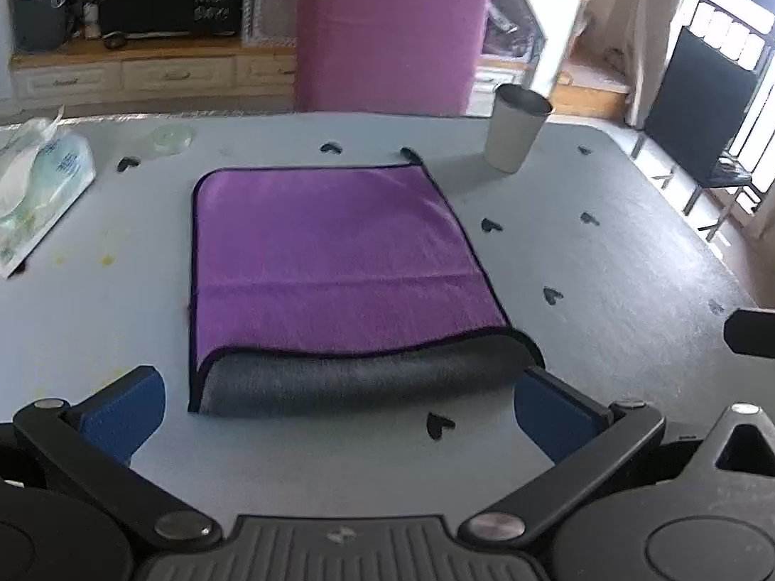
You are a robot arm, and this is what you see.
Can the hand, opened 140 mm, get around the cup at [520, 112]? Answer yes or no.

Yes

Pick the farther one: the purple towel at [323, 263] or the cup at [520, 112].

cup

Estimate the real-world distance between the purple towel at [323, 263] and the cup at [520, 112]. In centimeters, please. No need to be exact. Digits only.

32

